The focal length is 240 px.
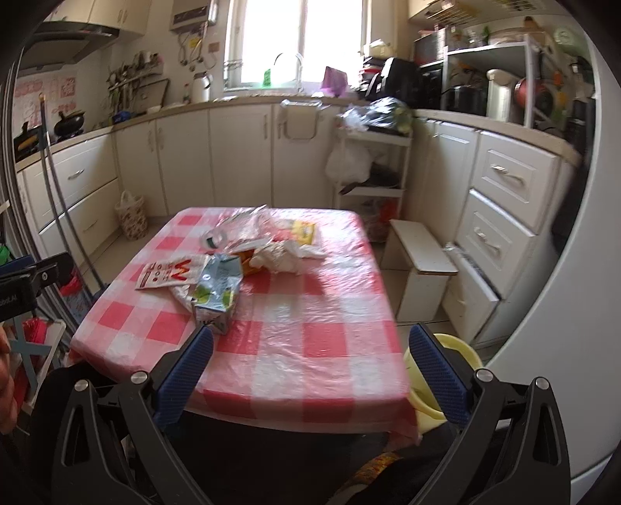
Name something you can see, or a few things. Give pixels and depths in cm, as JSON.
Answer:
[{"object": "yellow bin", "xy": [419, 386], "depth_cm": 52.8}, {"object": "white stool", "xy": [419, 256], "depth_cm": 76.8}, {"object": "pink-checked tablecloth", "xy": [311, 311], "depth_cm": 33.1}, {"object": "yellow packet", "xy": [303, 231], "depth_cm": 47.4}, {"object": "crushed blue-green carton", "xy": [217, 295], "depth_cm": 29.8}]

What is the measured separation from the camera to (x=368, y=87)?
3.881 feet

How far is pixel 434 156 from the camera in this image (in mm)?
867

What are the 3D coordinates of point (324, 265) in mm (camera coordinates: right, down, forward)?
(23, 8, 423)

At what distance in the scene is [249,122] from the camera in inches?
43.41

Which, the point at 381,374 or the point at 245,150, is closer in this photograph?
the point at 381,374

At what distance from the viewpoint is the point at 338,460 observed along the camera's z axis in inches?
17.88

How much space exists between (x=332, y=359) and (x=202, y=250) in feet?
1.10

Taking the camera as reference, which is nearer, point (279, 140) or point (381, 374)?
point (381, 374)

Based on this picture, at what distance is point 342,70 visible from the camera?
1.26m

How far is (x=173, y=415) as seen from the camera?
0.205ft

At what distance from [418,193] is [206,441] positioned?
129.0cm

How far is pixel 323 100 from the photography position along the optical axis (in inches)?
40.74

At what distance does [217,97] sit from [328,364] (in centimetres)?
191.3

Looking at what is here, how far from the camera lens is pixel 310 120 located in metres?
1.01

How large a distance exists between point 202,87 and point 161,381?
1.87 m

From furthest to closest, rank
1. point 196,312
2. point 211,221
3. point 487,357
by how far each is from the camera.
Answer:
point 487,357
point 211,221
point 196,312

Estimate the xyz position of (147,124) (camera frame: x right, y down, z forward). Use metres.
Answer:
(-0.990, -0.831, 1.010)
